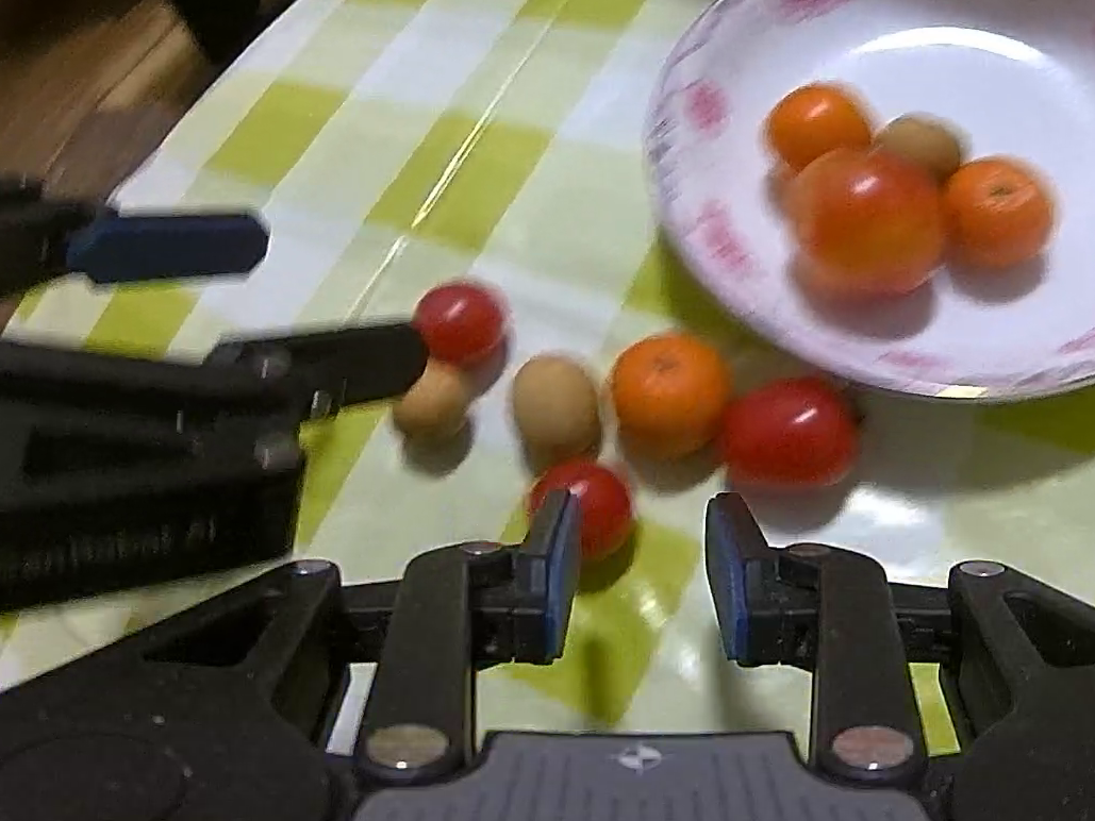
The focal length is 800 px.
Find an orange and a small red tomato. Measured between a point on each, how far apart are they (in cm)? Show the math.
Orange: at (670, 384), depth ≈ 20.8 cm
Small red tomato: at (789, 432), depth ≈ 19.5 cm
Difference in the image plane ≈ 3.1 cm
Depth difference = 20.8 − 19.5 = 1.3 cm
Distance = √(difference in the image plane² + depth difference²) = √(3.1² + 1.3²) = 3.4 cm
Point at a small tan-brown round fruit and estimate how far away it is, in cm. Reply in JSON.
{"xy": [930, 144], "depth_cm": 21.9}
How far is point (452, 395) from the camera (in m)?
0.23
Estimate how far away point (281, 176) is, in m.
0.32
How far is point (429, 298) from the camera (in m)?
0.24
